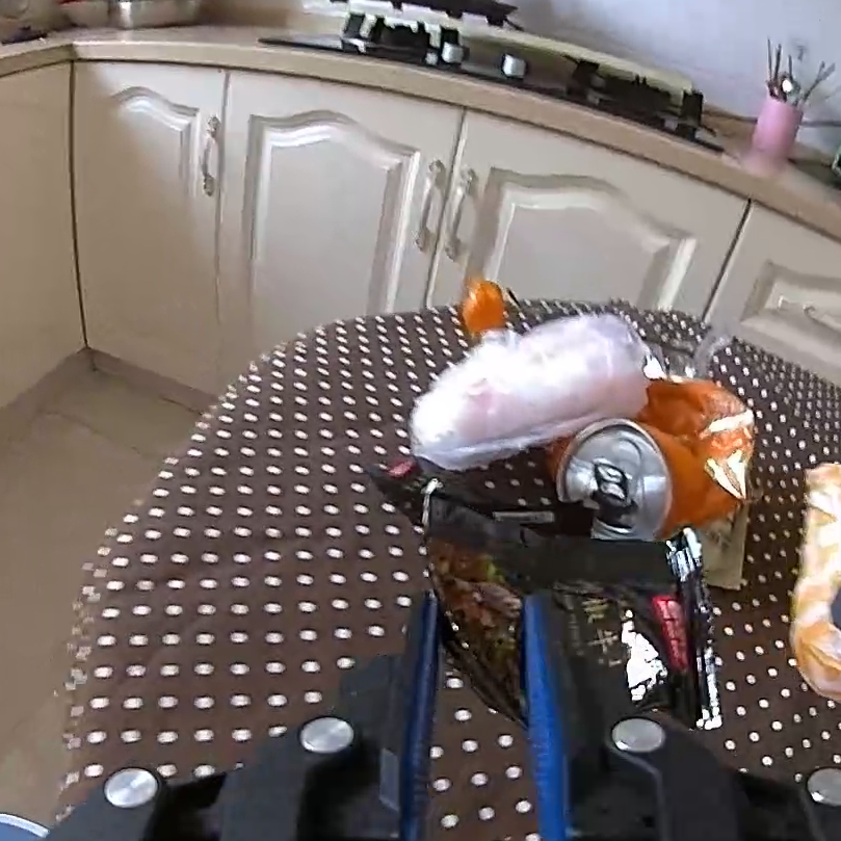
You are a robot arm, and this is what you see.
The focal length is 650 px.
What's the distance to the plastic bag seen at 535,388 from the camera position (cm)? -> Roughly 27.4 centimetres
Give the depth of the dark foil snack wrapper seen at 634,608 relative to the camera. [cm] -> Roughly 14.0 centimetres
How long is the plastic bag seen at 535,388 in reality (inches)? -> Roughly 4.5 inches
